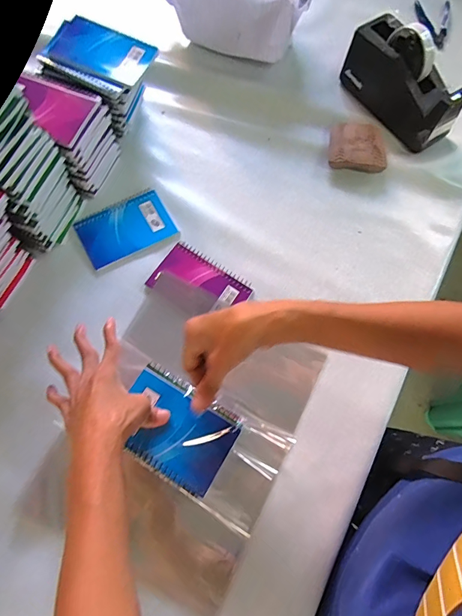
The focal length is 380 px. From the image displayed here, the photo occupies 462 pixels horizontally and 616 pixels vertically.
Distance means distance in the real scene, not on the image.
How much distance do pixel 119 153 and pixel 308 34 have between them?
0.430 m

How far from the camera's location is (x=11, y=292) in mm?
530

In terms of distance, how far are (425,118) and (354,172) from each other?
0.132 metres

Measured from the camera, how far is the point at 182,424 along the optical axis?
427 mm

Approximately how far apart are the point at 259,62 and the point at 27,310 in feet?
1.884

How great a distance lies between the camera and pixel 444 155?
64.5 centimetres

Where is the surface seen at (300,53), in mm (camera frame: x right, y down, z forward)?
(129, -472, 702)

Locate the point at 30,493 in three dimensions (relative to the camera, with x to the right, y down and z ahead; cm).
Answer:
(-23.2, 21.4, 43.8)

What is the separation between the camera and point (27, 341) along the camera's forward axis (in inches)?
20.21

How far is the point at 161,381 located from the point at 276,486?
19.2 cm

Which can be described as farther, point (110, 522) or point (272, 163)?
point (272, 163)

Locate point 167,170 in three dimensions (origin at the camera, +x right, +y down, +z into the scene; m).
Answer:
(-0.102, -0.221, 0.611)

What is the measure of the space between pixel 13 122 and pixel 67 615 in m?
0.449

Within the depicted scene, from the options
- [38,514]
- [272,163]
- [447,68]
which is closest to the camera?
[38,514]

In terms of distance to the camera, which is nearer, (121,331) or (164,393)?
(164,393)

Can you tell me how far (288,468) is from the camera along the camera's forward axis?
18.56 inches

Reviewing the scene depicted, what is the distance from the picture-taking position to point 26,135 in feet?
1.446

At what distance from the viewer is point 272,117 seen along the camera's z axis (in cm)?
66.7

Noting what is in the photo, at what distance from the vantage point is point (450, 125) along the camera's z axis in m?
0.640

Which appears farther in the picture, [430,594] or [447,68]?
[447,68]

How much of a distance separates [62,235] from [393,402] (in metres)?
0.520

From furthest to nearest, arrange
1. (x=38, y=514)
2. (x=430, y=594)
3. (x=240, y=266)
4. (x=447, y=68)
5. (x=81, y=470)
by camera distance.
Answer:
(x=447, y=68), (x=240, y=266), (x=38, y=514), (x=81, y=470), (x=430, y=594)

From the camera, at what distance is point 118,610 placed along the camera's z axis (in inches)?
9.58
